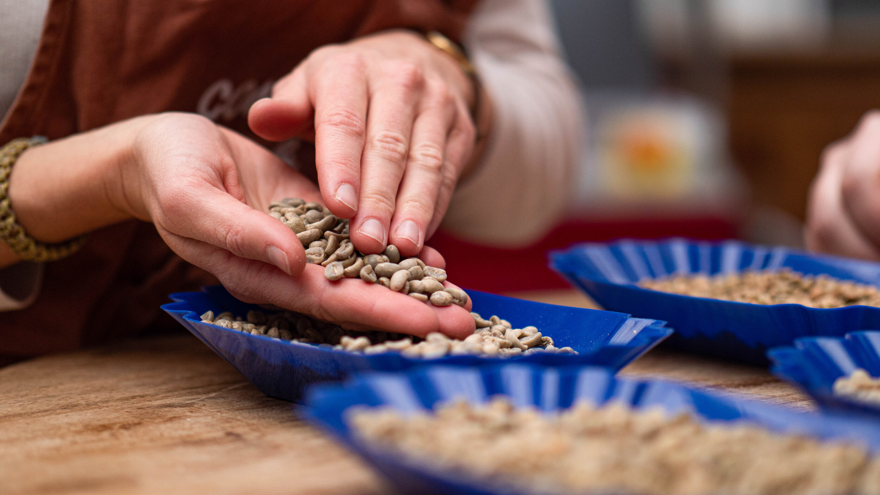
(1) Depth to the pile of coffee beans located at (389,342), please.
Solution: The pile of coffee beans located at (389,342) lies at roughly 0.393 m from the camera.
(2) So how far away from us is point (249,23) in this picture?
Solution: Seen from the camera, point (249,23) lies at a depth of 0.555 m.
(3) Point (131,58) further away than point (415,315)?
Solution: yes
(4) Compute the depth of point (42,192) in camera coordinates.
Solution: From the look of it, point (42,192) is 0.481 m from the camera.
(5) Report the point-to-point distance between the pile of coffee beans located at (389,342) and point (249,23).
Solution: The segment joining the pile of coffee beans located at (389,342) and point (249,23) has a length of 0.237 m.
